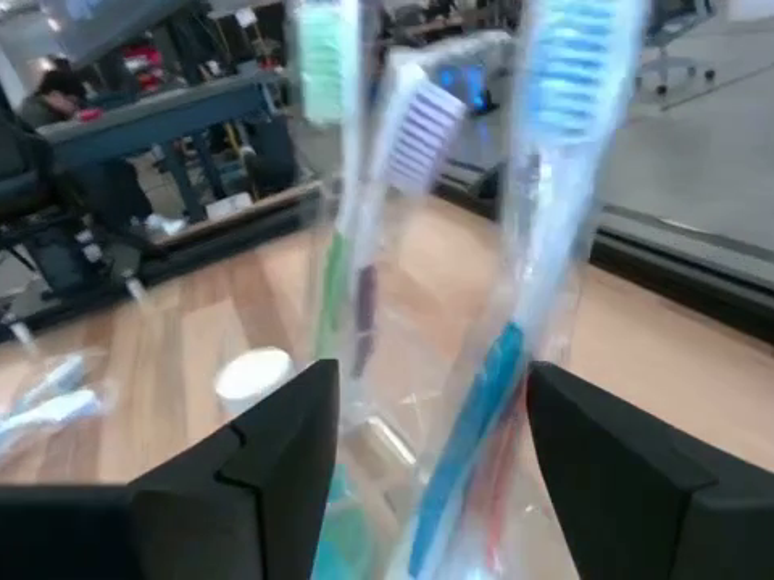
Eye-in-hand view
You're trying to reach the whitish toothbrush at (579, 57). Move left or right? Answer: right
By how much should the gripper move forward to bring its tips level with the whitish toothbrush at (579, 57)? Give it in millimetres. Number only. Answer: 8
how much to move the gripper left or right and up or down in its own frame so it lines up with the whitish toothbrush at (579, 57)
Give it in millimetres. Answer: 25 right and 62 up
